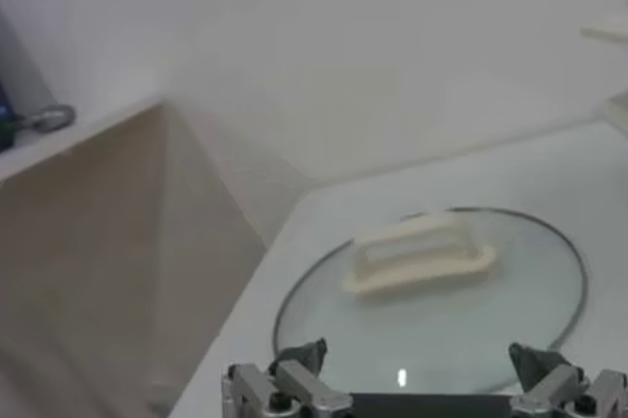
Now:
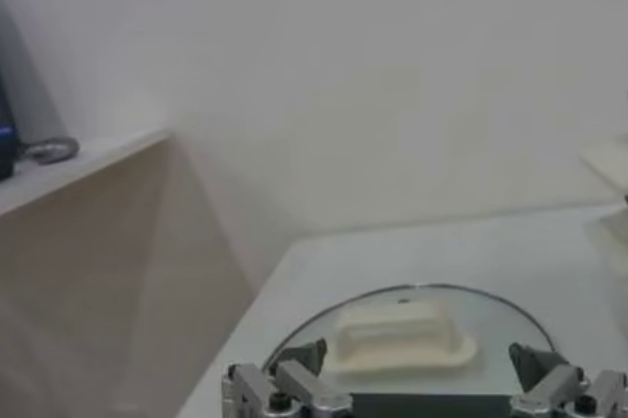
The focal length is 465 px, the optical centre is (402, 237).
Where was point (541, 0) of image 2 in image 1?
out of view
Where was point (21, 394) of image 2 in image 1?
[53, 381]
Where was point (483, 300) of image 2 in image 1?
[497, 217]
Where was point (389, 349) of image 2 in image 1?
[408, 264]
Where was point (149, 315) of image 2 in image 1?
[167, 288]
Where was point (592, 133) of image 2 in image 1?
[591, 46]
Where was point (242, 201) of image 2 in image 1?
[245, 160]
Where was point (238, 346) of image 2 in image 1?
[258, 289]
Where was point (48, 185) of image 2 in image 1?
[49, 148]
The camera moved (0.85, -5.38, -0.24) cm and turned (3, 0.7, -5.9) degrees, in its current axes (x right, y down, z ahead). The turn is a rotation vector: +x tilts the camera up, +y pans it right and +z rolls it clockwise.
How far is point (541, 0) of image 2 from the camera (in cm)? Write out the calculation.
Match in image 1: out of view, so can't triangulate
Depth by eye ≈ 57.9 cm
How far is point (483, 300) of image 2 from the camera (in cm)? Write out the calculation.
Match in image 1: (497, 217)
Lens distortion: small
With the camera's turn undone = (497, 217) rotated by (-3, -0.7, 5.9) degrees = (491, 251)
Shift in y = 251 − 300 = -49 px
Pixels from centre = 251 − 237 = 14 px
Depth = (focal length × move down − pixels from centre × move ahead) / shift = (465 × (-5.38) − 14 × (-0.24)) / (-49) = (-2501.7 − (-3.36)) / (-49) = -2498.34 / (-49) = 51.0 cm
